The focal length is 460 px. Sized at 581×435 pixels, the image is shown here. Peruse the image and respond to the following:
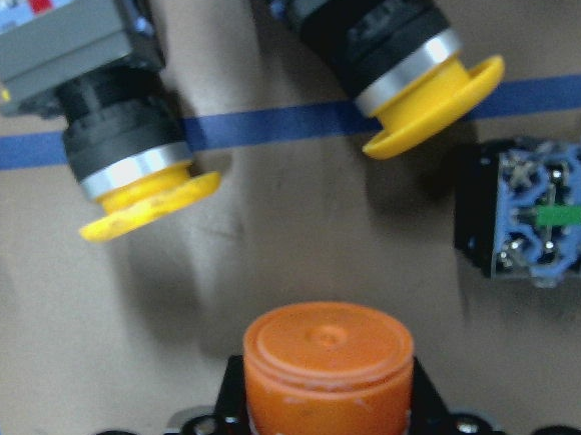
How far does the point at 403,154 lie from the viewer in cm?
13.9

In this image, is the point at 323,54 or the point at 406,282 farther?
the point at 406,282

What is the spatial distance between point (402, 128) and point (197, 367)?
0.336 feet

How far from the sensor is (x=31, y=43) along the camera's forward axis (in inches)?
4.03

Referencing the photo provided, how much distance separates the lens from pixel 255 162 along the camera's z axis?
0.139 m

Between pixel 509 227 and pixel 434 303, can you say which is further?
pixel 434 303

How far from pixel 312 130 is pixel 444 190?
0.044 metres

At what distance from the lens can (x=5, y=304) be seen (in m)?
0.149

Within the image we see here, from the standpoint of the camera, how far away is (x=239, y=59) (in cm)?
13.2

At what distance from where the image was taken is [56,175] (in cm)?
14.0

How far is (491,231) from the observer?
0.117 metres

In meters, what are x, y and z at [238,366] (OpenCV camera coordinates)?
(-0.016, 0.047, 0.146)

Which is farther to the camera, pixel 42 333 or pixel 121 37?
pixel 42 333

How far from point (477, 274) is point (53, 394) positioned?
0.145 metres

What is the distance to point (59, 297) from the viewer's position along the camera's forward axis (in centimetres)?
14.8

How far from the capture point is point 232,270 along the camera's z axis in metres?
0.147

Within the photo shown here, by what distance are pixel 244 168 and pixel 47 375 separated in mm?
96

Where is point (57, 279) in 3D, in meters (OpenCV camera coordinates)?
(-0.074, 0.020, 0.147)

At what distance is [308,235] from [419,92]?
57 mm

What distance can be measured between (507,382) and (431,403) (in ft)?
0.160

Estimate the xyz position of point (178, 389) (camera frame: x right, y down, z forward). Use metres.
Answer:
(-0.037, 0.058, 0.156)
